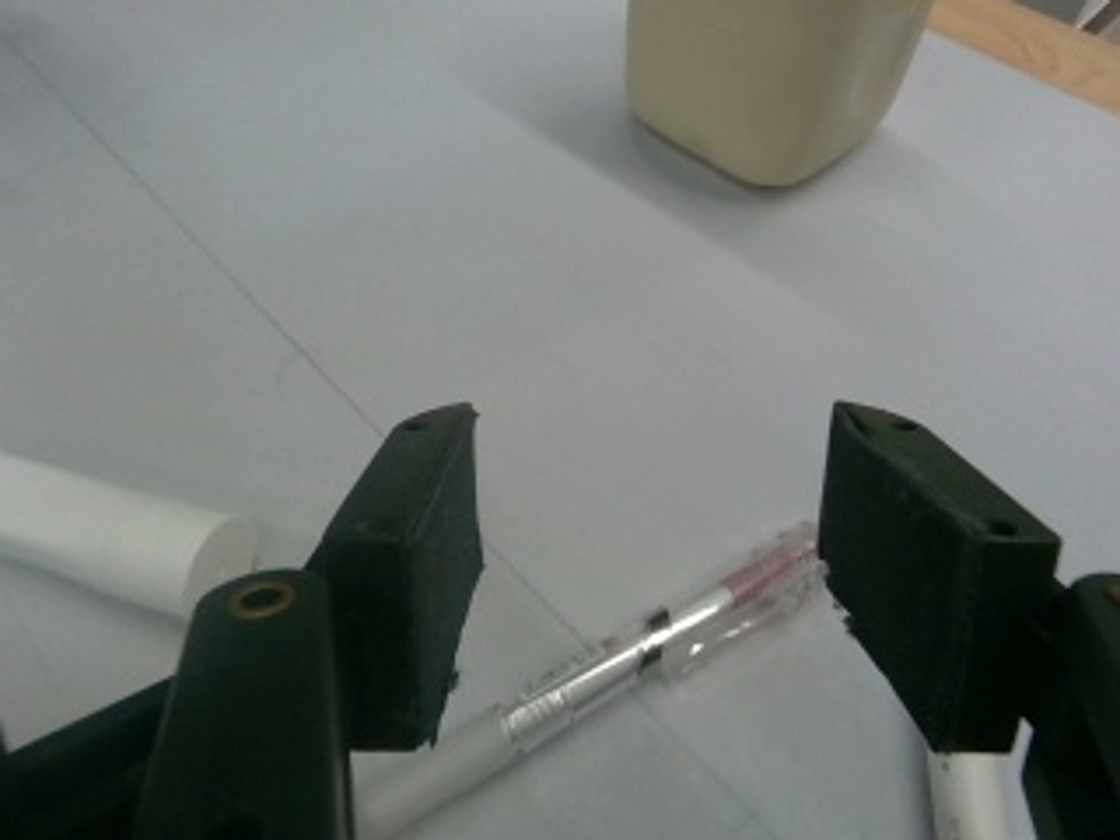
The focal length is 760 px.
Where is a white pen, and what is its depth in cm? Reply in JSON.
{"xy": [684, 631], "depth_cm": 17.6}
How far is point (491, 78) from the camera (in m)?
0.304
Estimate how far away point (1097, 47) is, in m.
0.367
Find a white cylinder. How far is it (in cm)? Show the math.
Position in the image: (134, 544)
Endpoints: (41, 564), (66, 473)
Apparent span = √((66 - 41)² + (564 - 473)²) = 94 px
Actual span ≈ 2.0 cm
Depth = focal length × actual span / apparent span = 760 × 2.0 / 94 = 16.2 cm
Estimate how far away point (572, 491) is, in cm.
19.7
